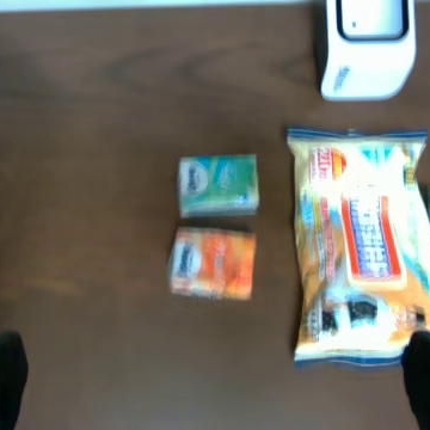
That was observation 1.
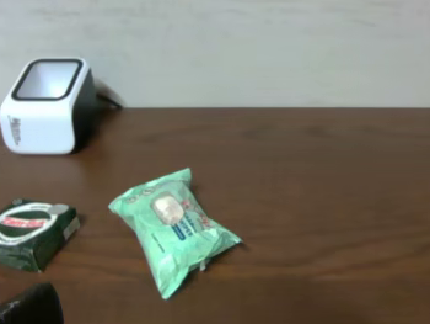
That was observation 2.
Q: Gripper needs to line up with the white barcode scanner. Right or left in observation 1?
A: right
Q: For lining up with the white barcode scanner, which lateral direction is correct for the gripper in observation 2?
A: left
